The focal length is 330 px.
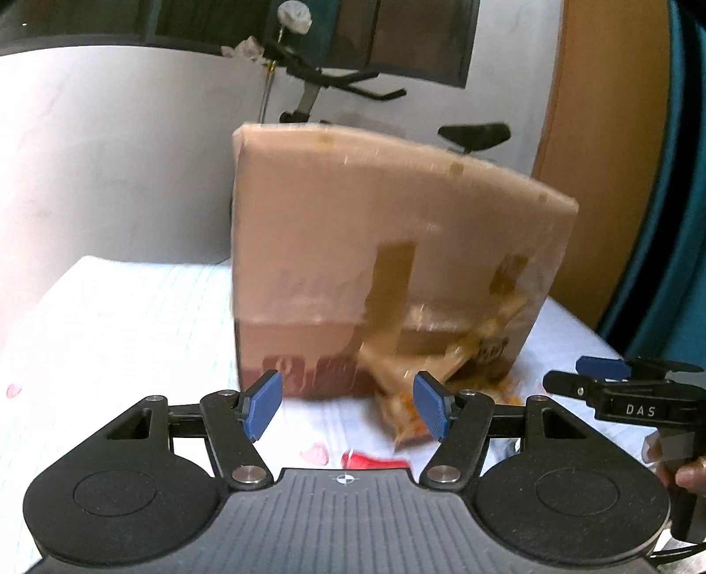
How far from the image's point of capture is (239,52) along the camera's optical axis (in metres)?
1.145

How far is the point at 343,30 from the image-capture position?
1.282m

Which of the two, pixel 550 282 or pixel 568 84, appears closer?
pixel 550 282

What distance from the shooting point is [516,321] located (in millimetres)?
325

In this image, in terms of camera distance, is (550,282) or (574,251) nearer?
(550,282)

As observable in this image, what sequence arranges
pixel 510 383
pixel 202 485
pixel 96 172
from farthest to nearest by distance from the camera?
pixel 96 172 > pixel 510 383 > pixel 202 485

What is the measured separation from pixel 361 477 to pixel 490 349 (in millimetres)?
319

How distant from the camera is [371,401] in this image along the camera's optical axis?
1.121 ft

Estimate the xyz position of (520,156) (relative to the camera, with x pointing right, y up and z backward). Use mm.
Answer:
(668, 559, -1078)

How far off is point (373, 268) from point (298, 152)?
0.355 ft

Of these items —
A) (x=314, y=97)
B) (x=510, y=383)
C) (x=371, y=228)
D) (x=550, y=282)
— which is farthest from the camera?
(x=314, y=97)

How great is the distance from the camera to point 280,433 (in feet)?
0.954

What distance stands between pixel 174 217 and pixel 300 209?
121.8 cm

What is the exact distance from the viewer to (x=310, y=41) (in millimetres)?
1313

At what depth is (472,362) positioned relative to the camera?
34.4 centimetres

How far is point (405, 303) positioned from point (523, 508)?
240mm

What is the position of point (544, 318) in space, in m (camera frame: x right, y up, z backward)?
(0.360, -0.034, -0.536)

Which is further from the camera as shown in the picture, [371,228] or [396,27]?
[396,27]

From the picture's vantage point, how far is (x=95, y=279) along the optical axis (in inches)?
17.92

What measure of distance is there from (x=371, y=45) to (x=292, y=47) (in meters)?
0.409

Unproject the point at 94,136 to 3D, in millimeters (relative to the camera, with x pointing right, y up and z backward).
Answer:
(-815, 523, -725)

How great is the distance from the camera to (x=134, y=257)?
1.073 meters

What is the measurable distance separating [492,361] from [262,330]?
25.7 cm
